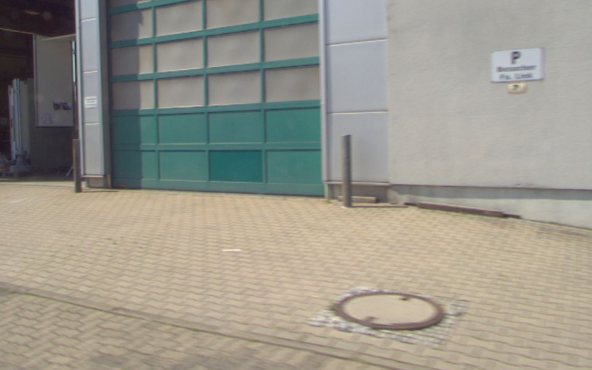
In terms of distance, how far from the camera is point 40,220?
7.87m

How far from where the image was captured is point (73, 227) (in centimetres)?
741

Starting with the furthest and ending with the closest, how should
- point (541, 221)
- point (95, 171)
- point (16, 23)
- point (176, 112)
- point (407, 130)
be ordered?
1. point (16, 23)
2. point (95, 171)
3. point (176, 112)
4. point (407, 130)
5. point (541, 221)

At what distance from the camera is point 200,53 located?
9.83 m

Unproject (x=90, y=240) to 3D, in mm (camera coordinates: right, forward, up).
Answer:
(-2456, 6547, -643)

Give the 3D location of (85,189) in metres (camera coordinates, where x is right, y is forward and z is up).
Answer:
(-4.24, 10.91, -0.10)

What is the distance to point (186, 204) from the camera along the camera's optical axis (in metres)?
8.93

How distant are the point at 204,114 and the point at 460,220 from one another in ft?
15.6

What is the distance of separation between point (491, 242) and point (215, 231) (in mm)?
3194

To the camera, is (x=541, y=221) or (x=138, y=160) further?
(x=138, y=160)

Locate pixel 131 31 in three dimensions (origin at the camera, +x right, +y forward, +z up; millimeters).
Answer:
(-3225, 10513, 2880)

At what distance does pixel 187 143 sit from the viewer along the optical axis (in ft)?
33.2

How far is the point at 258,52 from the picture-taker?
30.5 feet

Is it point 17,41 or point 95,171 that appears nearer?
point 95,171

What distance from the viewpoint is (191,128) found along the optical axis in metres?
10.0

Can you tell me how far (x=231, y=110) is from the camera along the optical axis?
963 centimetres

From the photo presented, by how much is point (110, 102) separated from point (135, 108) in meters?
0.58

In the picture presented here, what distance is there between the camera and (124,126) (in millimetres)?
10764

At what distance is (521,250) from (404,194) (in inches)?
90.1

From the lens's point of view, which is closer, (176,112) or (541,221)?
(541,221)

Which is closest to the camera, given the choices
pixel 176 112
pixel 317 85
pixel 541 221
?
pixel 541 221

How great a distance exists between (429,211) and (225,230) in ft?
9.13

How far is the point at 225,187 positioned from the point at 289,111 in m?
1.81
